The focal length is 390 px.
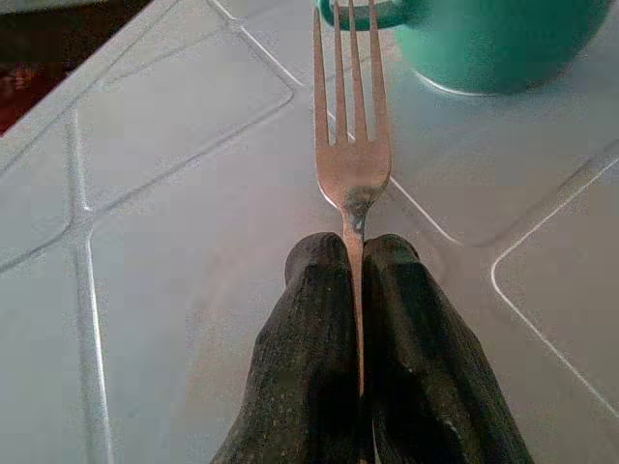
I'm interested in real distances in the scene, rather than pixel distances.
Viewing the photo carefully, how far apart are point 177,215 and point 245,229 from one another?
28 mm

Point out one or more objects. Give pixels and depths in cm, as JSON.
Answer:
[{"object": "silver metal fork", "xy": [353, 172], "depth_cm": 11.9}]

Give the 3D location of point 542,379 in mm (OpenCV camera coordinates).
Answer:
(53, 36, 89)

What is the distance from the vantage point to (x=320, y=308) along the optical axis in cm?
6.7

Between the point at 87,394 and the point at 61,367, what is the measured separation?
1.4 centimetres

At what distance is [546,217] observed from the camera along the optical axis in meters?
0.115

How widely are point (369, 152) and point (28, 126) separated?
0.185 metres

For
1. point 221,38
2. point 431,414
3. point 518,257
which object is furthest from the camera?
point 221,38

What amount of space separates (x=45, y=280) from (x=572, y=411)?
0.155 metres

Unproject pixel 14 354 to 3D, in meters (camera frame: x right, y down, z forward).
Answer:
(-0.088, 0.039, 0.116)

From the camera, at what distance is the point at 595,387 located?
87 millimetres

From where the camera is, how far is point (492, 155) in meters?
0.133

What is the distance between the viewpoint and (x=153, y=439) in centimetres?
9.4

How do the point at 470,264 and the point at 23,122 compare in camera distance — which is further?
the point at 23,122

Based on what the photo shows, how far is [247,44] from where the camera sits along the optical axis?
21.6 cm

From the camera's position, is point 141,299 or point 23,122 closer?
point 141,299

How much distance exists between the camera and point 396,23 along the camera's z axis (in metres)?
0.137

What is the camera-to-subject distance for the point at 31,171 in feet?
0.574
